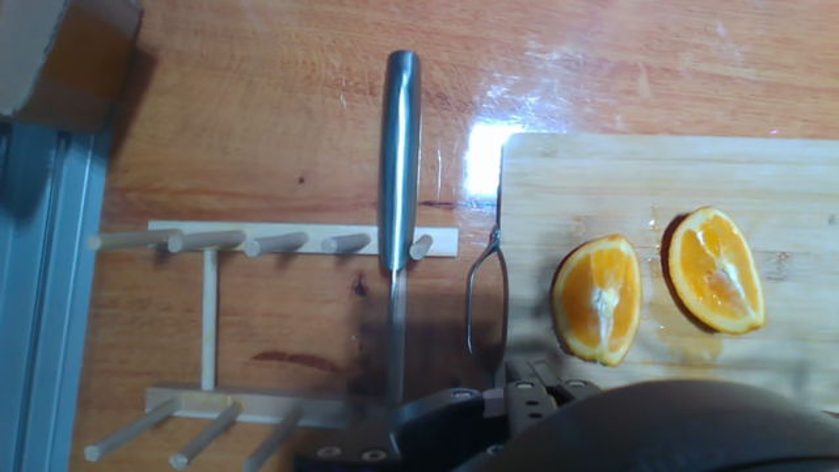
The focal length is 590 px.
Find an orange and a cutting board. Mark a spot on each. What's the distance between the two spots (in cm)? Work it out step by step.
Orange: at (595, 290), depth ≈ 36.0 cm
Cutting board: at (593, 185), depth ≈ 39.0 cm
Offset in the image plane ≈ 6.7 cm
Depth offset = 39.0 − 36.0 = 3.0 cm
Total distance = √(offset in the image plane² + depth offset²) = √(6.7² + 3.0²) = 7.3 cm
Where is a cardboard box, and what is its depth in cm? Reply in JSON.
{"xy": [83, 84], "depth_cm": 38.1}
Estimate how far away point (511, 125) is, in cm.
40.9
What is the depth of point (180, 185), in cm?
42.3
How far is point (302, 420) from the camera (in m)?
0.405
